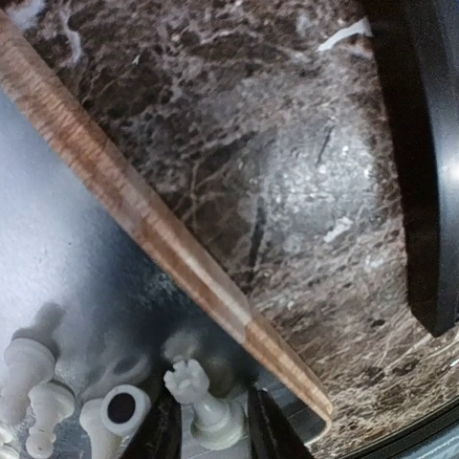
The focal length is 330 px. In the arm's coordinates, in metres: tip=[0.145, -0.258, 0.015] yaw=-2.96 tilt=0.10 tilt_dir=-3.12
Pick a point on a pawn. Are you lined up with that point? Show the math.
Pawn: pixel (53, 402)
Where the gripper would land: (214, 404)
Gap right in the image ≈ -0.050 m
Gap up in the image ≈ 0.005 m
Image right, in the arm's axes = (cos(yaw), sin(yaw)) = (cos(-2.96), sin(-2.96)) = (-0.984, -0.181)
Image up, in the arm's axes = (-sin(yaw), cos(yaw)) = (0.181, -0.984)
Move = gap right × image right + gap up × image up = -0.050 × (-0.984, -0.181) + 0.005 × (0.181, -0.984) = (0.050, 0.004) m
Target = tip + move = (0.145, -0.258) + (0.050, 0.004) = (0.195, -0.254) m
Length of the move = √(0.050² + 0.004²) = 0.050 m
Lined up (within 0.02 m)? 0.050 ≥ 0.02, so no
